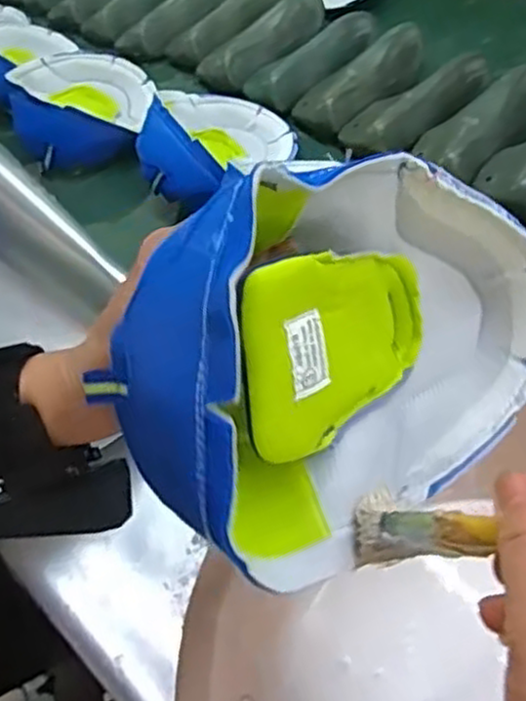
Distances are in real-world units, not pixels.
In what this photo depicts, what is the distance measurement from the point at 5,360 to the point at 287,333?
14.0 centimetres

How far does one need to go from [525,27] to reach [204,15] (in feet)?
1.647

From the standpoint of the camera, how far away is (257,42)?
0.981 metres

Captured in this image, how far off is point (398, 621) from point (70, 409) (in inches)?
10.37

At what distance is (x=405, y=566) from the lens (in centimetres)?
50.2

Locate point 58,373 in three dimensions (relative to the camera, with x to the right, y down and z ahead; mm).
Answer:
(-90, 8, 348)

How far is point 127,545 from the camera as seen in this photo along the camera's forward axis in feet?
1.860

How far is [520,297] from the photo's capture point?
13.81 inches

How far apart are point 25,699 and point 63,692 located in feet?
0.083

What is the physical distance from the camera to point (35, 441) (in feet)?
1.193

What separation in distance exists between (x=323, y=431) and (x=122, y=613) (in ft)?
0.938

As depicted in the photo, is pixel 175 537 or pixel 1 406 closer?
pixel 1 406

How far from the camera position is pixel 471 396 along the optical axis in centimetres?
35.7

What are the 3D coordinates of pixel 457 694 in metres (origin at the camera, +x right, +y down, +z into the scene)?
(0.118, 0.200, 0.451)

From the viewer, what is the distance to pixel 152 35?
1091 millimetres

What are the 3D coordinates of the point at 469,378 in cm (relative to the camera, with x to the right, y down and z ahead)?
(10.5, 1.3, 35.9)

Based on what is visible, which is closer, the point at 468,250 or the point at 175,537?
the point at 468,250

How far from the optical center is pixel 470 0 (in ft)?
3.597

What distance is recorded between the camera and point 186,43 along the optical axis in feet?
3.406
